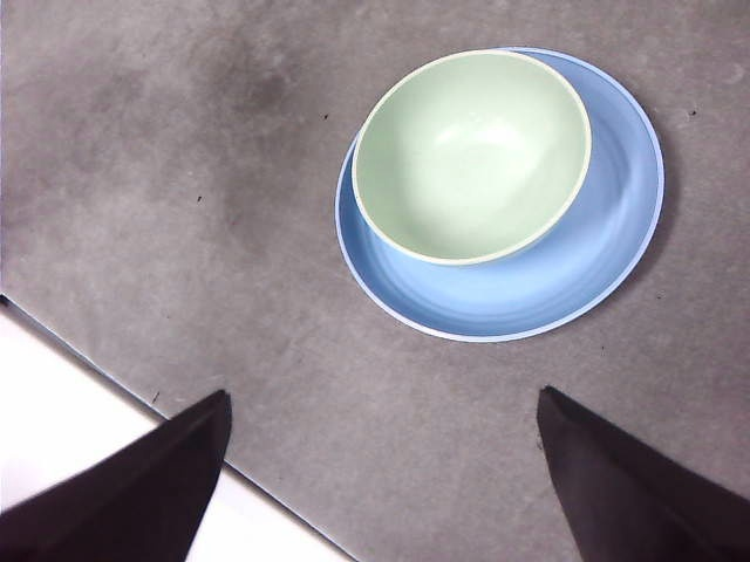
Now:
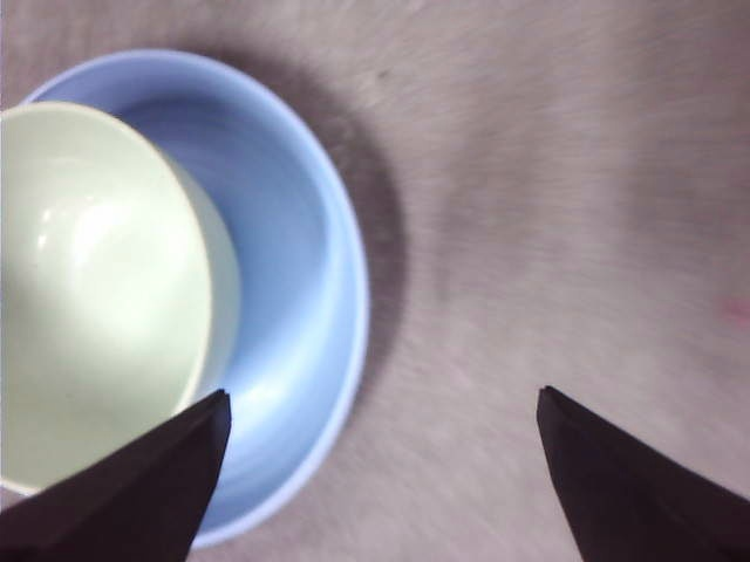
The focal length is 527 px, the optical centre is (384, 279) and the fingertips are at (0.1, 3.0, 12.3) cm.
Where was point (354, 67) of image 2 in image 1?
[674, 104]
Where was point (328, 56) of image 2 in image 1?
[659, 93]
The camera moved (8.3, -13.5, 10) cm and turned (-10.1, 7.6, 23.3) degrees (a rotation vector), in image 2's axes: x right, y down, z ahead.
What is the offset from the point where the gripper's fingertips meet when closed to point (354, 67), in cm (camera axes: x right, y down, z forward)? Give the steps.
In image 1: (674, 104)
Lens distortion: small
With the camera's turn undone = (674, 104) rotated by (10.1, -7.6, -23.3) degrees = (500, -86)
Disparity in y = -86 − 67 = -153 px
Pixels from centre = -86 − 279 = -365 px
Depth = (focal length × move down − pixels from centre × move ahead) / disparity = (527 × (-13.5) − (-365) × 10) / (-153) = (-7114.5 − (-3650)) / (-153) = -3464.5 / (-153) = 22.6 cm
Right of the camera = (x − centre x) × depth / focal length = (354 − 384) × 22.6 / 527 = -1.3 cm
Down from the camera = (y − centre y) × depth / focal length = (67 − 279) × 22.6 / 527 = -9.1 cm
From the fingertips = (right, down, depth) − fingertips = (-1.3, -9.1, 22.6) − (0.1, 3.0, 12.3) = (-1.4, -12.1, 10.3) cm
Between the fingers? no
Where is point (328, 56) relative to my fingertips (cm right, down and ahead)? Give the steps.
In image 1: (659, 93)
Lens distortion: small
With the camera's turn undone = (659, 93) rotated by (10.1, -7.6, -23.3) degrees = (482, -92)
Disparity in x = 482 − 328 = 154 px
Pixels from centre = 482 − 384 = 98 px
Depth = (focal length × move right − pixels from centre × move ahead) / disparity = (527 × 8.3 − 98 × 10) / 154 = (4374.1 − 980) / 154 = 3394.1 / 154 = 22.0 cm
Right of the camera = (x − centre x) × depth / focal length = (328 − 384) × 22.0 / 527 = -2.3 cm
Down from the camera = (y − centre y) × depth / focal length = (56 − 279) × 22.0 / 527 = -9.3 cm
From the fingertips = (right, down, depth) − fingertips = (-2.3, -9.3, 22.0) − (0.1, 3.0, 12.3) = (-2.4, -12.3, 9.7) cm
Between the fingers? no
